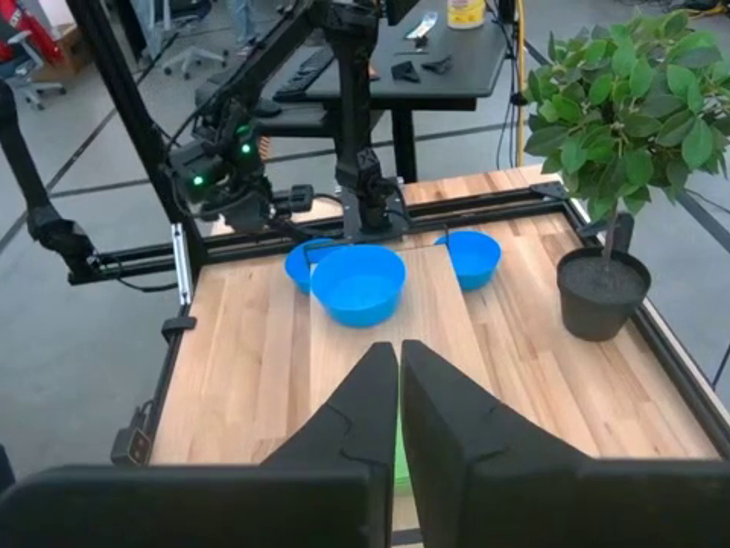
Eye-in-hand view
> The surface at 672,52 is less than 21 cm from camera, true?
No
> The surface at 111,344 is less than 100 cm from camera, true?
No
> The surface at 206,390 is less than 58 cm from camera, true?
No
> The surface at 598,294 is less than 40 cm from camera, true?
No
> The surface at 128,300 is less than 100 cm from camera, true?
No
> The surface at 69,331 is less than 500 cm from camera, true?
Yes
